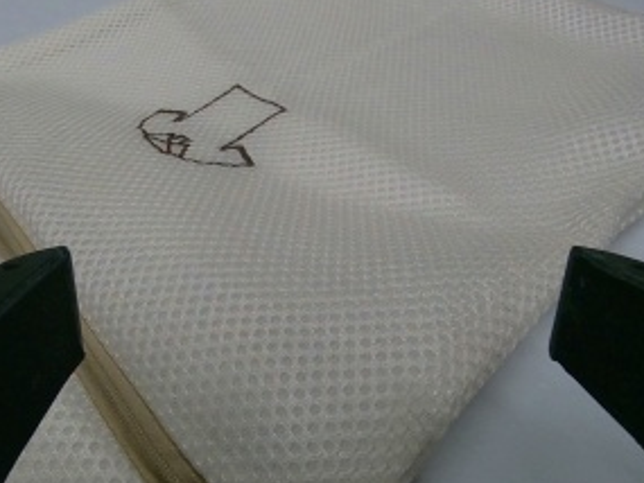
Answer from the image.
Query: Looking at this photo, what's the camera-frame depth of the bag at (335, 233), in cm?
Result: roughly 17.2 centimeters
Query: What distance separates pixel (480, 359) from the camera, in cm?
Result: roughly 13.9 centimeters
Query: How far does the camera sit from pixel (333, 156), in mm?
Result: roughly 206 millimeters
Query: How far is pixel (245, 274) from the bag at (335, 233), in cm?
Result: roughly 3.9 centimeters
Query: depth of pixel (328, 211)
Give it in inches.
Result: roughly 7.3 inches
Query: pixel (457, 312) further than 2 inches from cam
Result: yes
